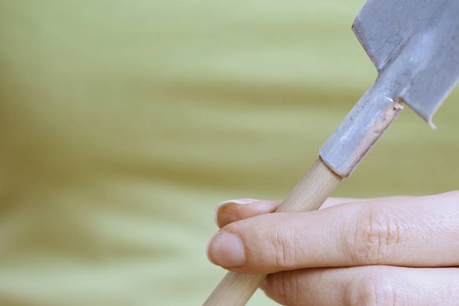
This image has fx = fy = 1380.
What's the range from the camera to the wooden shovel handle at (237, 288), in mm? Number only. 365
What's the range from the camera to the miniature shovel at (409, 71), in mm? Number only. 348
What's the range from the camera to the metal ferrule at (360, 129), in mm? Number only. 349
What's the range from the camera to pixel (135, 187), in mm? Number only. 470
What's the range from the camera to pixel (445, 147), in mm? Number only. 451
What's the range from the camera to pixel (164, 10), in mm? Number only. 447
